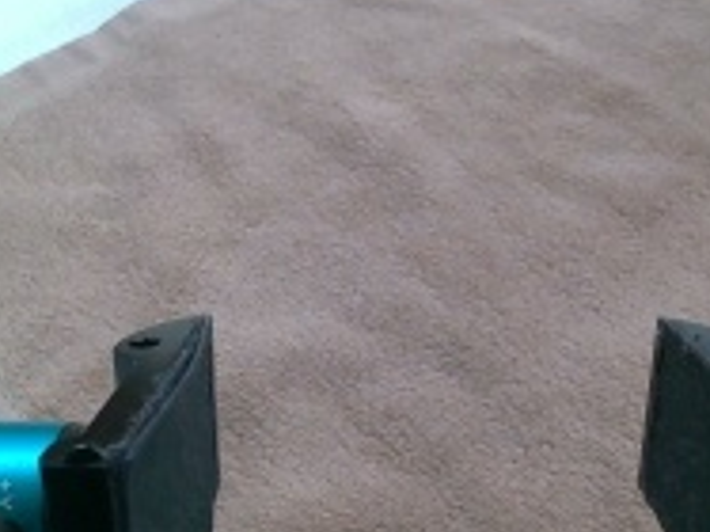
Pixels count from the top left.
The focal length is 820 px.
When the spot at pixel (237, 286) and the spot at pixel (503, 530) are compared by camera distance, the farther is the spot at pixel (237, 286).
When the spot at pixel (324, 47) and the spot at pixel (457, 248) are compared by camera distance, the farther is the spot at pixel (324, 47).
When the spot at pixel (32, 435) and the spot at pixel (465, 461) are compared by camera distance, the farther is the spot at pixel (465, 461).
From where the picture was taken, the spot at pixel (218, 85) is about 29.1 cm away.
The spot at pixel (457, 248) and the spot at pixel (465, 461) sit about 7.2 cm from each other.
